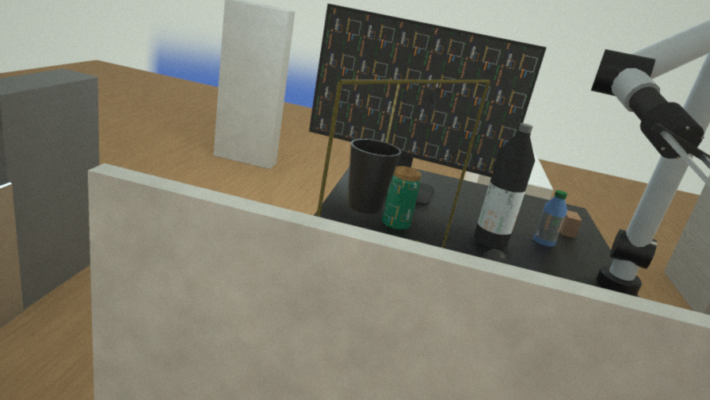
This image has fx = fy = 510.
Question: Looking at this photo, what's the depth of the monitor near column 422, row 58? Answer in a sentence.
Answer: The monitor near column 422, row 58 appears at a camera distance of 1.40 m.

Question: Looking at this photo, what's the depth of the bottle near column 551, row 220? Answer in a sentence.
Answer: The bottle near column 551, row 220 appears at a camera distance of 1.32 m.

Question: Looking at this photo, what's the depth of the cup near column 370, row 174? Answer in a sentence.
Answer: The cup near column 370, row 174 appears at a camera distance of 0.78 m.

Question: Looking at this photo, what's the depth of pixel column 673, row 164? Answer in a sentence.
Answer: Pixel column 673, row 164 appears at a camera distance of 1.03 m.

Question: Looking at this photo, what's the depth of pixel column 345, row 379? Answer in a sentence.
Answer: Pixel column 345, row 379 appears at a camera distance of 0.42 m.

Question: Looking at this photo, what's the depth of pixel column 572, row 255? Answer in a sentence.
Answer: Pixel column 572, row 255 appears at a camera distance of 1.33 m.

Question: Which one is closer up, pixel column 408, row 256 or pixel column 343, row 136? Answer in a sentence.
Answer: Comparing pixel column 408, row 256 and pixel column 343, row 136, the smaller distance from the camera belongs to pixel column 408, row 256.

